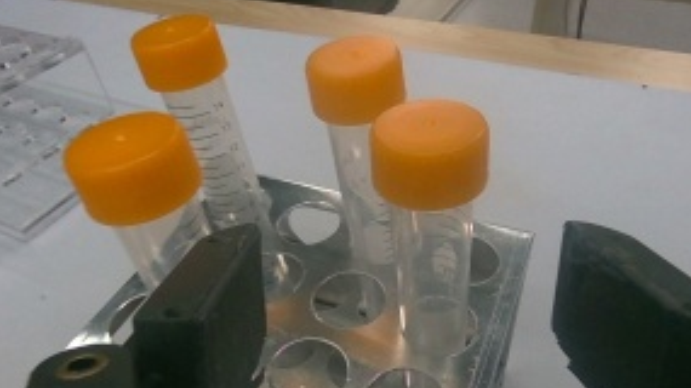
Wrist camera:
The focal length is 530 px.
0.008 m wide hole, the orange cap at x=129, y=158 pass or not Answer: No
